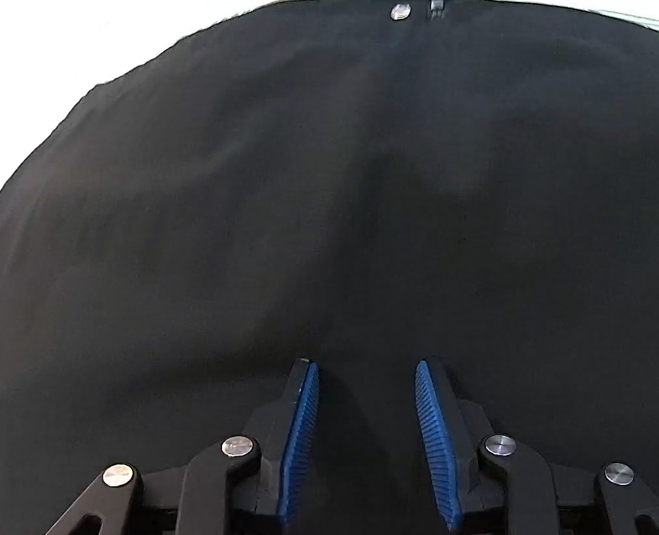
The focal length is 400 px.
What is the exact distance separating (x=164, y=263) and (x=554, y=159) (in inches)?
6.07

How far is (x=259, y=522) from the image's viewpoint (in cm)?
6.2

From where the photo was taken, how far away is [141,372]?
0.131 meters

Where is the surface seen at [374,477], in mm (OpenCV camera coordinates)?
(11, 58, 99)

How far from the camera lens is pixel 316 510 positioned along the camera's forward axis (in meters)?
0.099

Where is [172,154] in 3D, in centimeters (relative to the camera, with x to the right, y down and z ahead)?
(-7.6, -5.4, 17.8)

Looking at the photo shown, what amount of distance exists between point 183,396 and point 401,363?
2.86 inches

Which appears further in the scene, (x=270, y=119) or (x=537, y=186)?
(x=270, y=119)

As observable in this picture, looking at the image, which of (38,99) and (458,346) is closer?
(458,346)

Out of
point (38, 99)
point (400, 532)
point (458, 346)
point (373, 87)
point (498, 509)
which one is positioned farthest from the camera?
point (38, 99)

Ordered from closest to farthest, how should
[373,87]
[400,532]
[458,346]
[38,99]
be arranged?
[400,532] < [458,346] < [373,87] < [38,99]

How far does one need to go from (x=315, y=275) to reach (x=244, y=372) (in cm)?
3.9

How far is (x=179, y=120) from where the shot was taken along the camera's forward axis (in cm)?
18.8

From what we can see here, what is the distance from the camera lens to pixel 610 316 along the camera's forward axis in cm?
9.8

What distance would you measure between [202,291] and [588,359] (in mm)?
128

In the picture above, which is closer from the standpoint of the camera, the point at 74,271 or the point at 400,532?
the point at 400,532

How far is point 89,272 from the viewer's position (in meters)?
0.165

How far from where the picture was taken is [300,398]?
0.096 meters

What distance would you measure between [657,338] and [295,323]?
0.114 metres

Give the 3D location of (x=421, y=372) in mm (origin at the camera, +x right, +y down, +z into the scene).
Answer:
(24, 28, 103)

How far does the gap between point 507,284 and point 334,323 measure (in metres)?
0.055

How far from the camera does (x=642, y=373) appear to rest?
8.7 centimetres

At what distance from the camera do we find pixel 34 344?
0.528ft
